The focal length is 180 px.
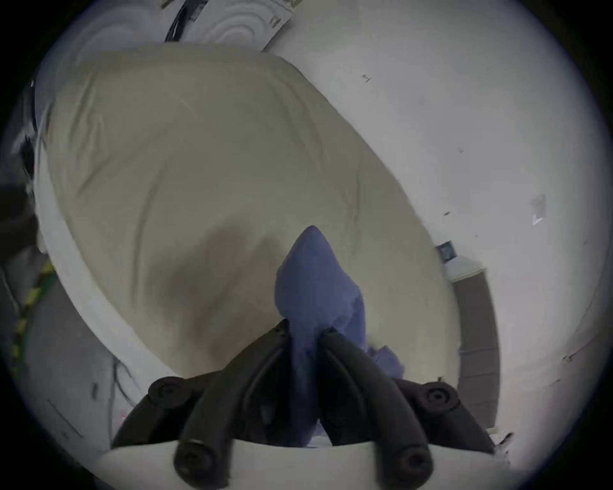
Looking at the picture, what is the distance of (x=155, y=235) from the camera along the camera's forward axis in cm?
14.6

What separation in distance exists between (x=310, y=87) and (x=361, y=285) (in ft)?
3.379

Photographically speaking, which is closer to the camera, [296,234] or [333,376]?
[333,376]

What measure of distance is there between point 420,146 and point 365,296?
987mm

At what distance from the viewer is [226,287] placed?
0.595 ft

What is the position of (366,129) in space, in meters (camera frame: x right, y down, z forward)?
(0.350, -0.681, 0.884)

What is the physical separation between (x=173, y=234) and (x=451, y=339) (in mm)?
1125

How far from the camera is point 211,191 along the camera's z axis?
0.207 meters

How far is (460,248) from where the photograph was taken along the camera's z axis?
3.438ft

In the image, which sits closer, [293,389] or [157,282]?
[293,389]

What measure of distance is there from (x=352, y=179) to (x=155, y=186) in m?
0.465

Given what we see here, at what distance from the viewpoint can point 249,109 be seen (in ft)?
1.027

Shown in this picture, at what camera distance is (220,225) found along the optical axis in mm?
201

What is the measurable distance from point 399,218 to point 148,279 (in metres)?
0.764

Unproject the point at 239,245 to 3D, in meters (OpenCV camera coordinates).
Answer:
(-0.081, 0.000, 0.209)

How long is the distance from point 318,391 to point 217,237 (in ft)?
0.599

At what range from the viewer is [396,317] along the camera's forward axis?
14.65 inches

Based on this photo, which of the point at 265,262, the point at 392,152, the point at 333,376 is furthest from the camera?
the point at 392,152

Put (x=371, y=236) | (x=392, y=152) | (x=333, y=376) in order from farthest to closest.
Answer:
1. (x=392, y=152)
2. (x=371, y=236)
3. (x=333, y=376)

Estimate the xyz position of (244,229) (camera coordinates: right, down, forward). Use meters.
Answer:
(-0.079, -0.021, 0.221)

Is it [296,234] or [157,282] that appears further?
[296,234]

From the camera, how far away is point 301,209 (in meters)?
0.300

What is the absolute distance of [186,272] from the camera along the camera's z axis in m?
0.159
